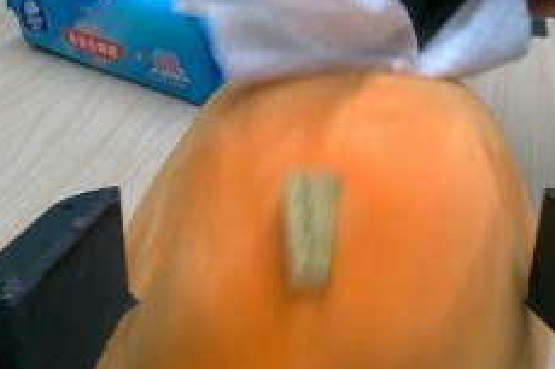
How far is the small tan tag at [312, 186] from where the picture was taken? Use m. 0.099 m
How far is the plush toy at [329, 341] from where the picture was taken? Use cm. 9.4 cm
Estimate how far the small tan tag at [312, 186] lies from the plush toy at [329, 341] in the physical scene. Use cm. 2.8 cm
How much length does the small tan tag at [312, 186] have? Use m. 0.022 m
